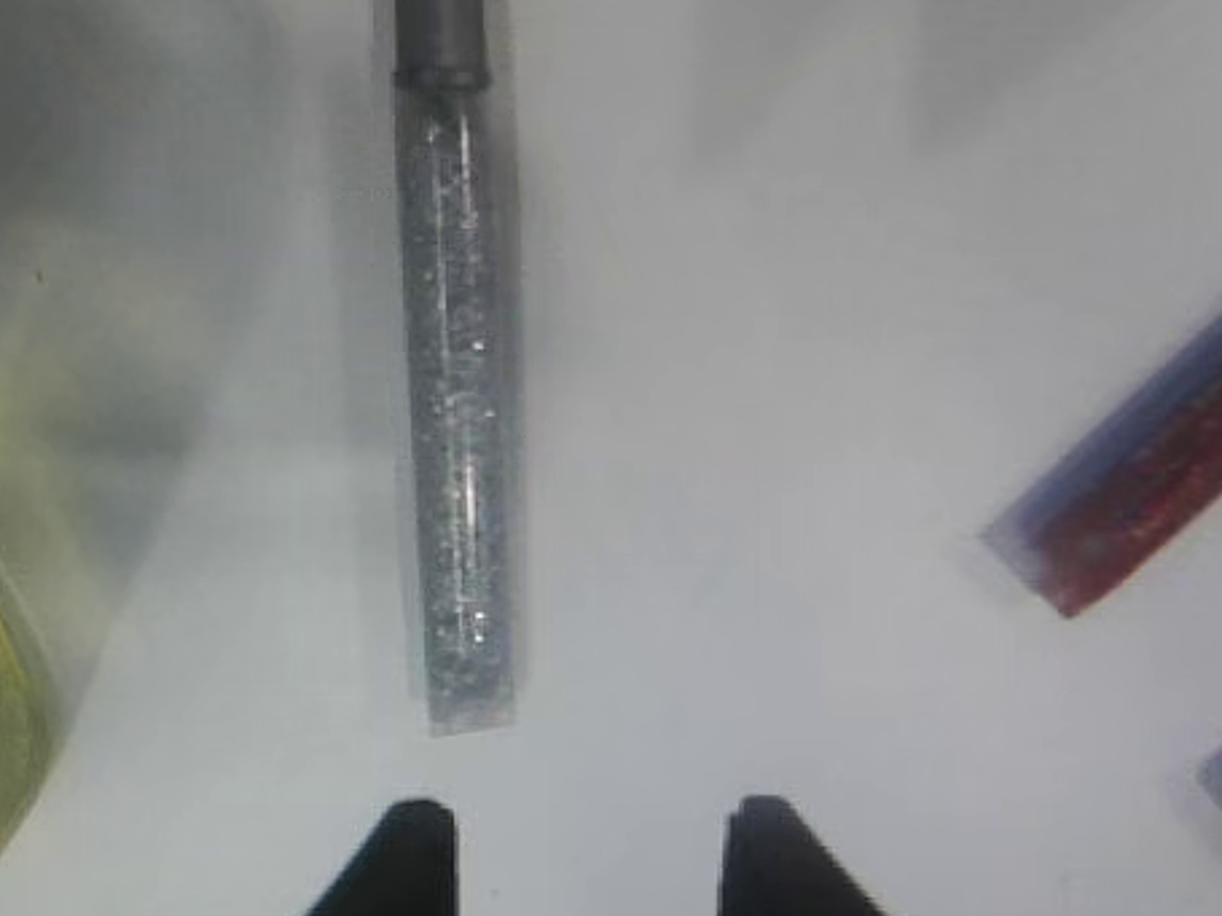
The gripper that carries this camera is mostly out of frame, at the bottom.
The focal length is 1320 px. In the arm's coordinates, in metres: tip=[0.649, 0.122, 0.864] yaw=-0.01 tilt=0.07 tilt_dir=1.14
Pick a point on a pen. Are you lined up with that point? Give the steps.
Pen: pixel (452, 428)
Where the gripper would land: (565, 567)
Gap right in the picture ≈ -0.017 m
Gap up in the picture ≈ 0.023 m
Picture right, in the arm's axes = (cos(yaw), sin(yaw)) = (cos(-0.01), sin(-0.01)) = (1.000, -0.010)
Picture up, in the arm's axes = (-sin(yaw), cos(yaw)) = (0.010, 1.000)
Move = gap right * picture right + gap up * picture up = -0.017 * (1.000, -0.010) + 0.023 * (0.010, 1.000) = (-0.017, 0.023) m
Goal = tip + move = (0.649, 0.122) + (-0.017, 0.023) = (0.632, 0.145) m
Distance to move = sqrt((-0.017)^2 + 0.023^2) = 0.029 m
Lined up (within 0.02 m)? 0.029 >= 0.02, so no
